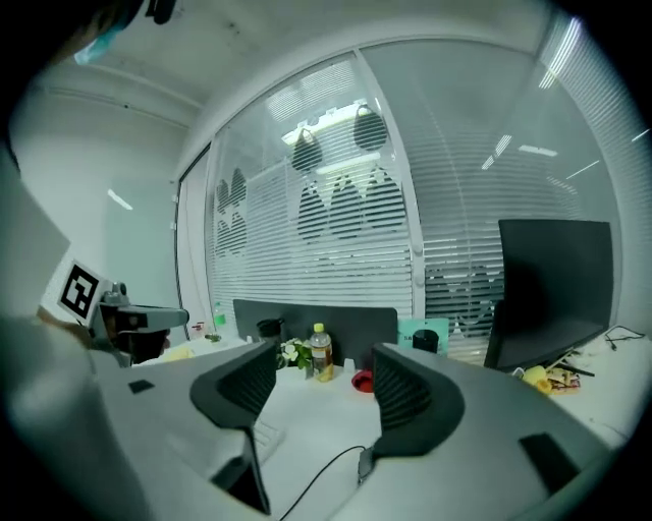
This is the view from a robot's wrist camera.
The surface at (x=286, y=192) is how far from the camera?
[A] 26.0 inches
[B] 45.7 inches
A

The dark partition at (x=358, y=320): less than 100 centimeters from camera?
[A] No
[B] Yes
B

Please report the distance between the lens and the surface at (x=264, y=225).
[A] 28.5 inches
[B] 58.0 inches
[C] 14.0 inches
A

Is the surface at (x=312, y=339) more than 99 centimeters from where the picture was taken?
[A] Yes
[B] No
B

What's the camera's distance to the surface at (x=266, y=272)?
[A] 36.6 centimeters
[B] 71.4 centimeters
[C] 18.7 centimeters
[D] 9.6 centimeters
B

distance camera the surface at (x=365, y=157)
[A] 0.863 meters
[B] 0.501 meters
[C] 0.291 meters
B

